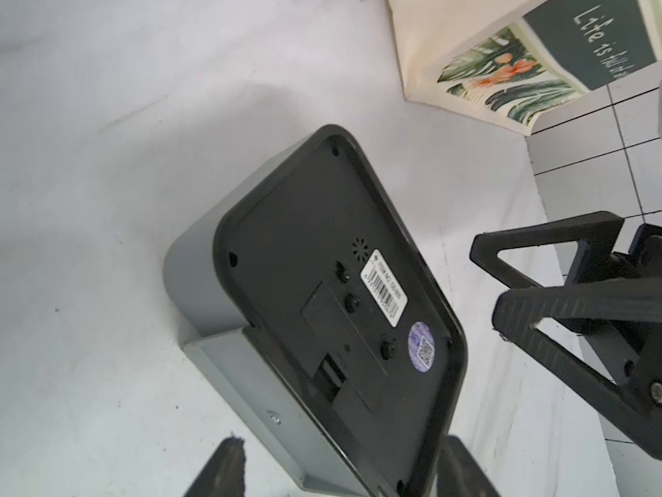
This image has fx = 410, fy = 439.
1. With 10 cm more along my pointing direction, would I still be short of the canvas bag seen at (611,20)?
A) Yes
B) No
A
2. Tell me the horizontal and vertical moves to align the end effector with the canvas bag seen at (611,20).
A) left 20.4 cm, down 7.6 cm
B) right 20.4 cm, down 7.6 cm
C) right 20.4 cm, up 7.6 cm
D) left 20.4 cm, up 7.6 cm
C
